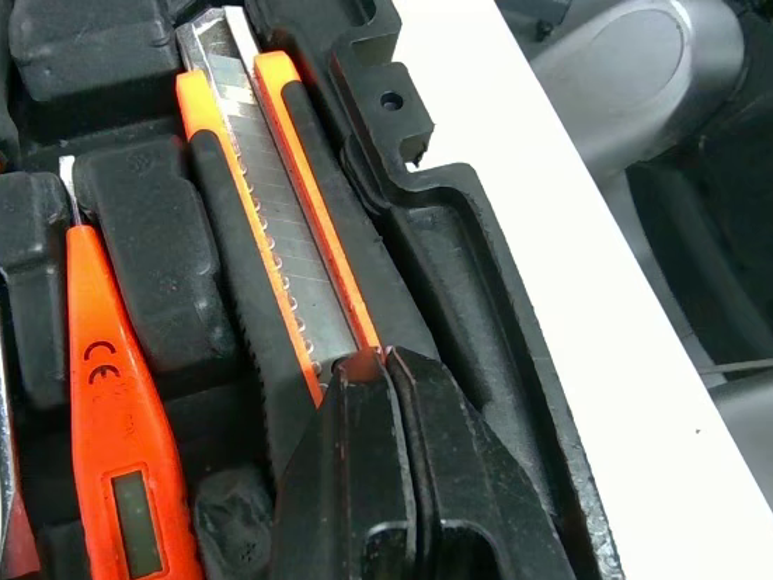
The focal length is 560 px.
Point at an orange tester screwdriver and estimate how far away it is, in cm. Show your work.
Location: (117, 462)
Opposite edges: (72, 420), (161, 404)
Size in the image = sqrt((161 - 72)**2 + (420 - 404)**2) = 90 px
Real size ~ 1.4 cm
Depth = focal length * real size / size in the image = 560 * 1.4 / 90 = 8.7 cm
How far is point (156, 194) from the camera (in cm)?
10.6
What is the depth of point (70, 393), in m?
0.097
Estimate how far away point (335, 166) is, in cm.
11.4
